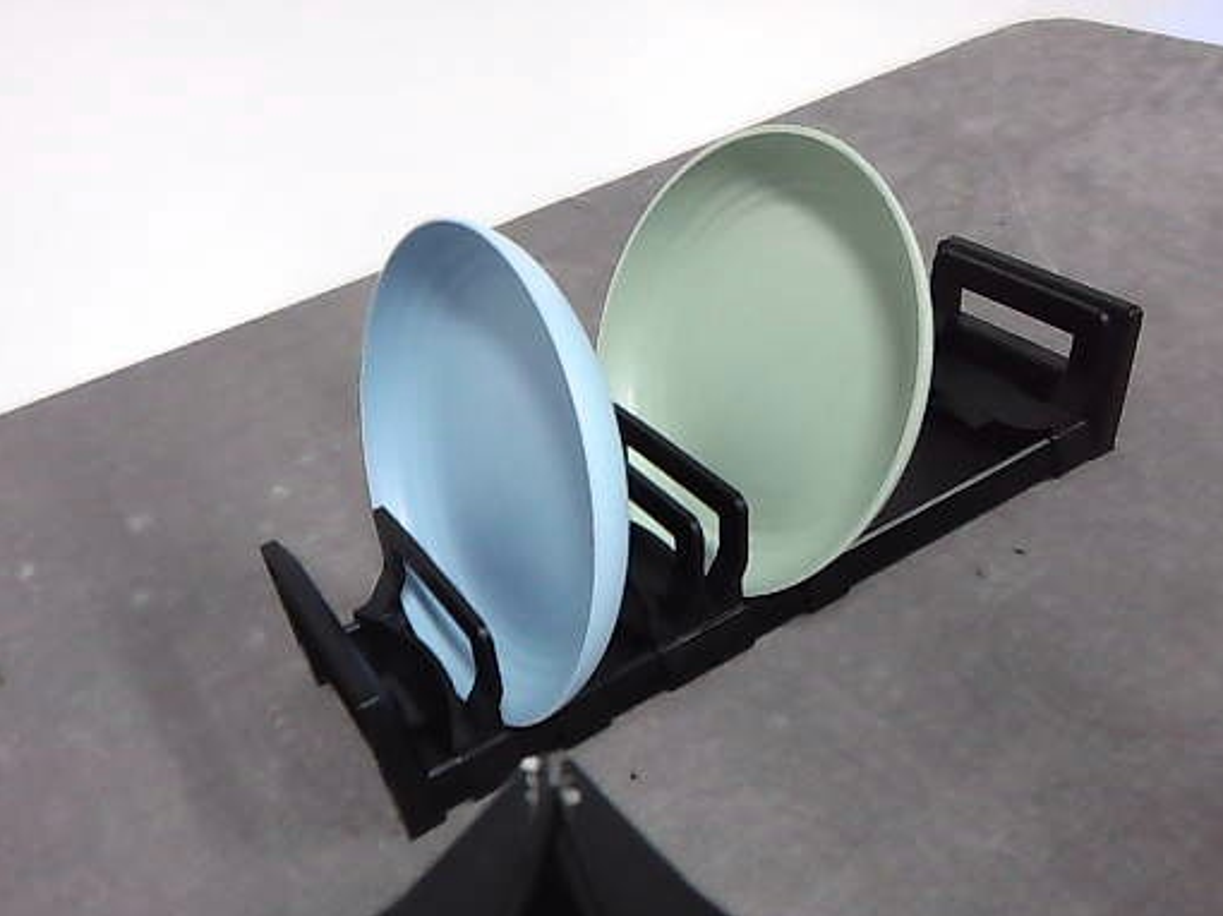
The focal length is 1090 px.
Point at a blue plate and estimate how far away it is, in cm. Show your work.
Position in the image: (492, 449)
Opposite edges: (439, 222), (551, 713)
Size in pixels = √((551 - 439)² + (713 - 222)²) = 504 px
Real size ≈ 18.7 cm
Depth = focal length · real size / size in pixels = 1090 · 18.7 / 504 = 40.4 cm
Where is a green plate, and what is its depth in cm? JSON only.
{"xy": [763, 336], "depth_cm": 48.7}
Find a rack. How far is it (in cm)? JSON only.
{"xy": [1020, 413], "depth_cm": 53.7}
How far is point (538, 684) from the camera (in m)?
0.425
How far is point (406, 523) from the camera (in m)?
0.500
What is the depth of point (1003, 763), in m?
0.416
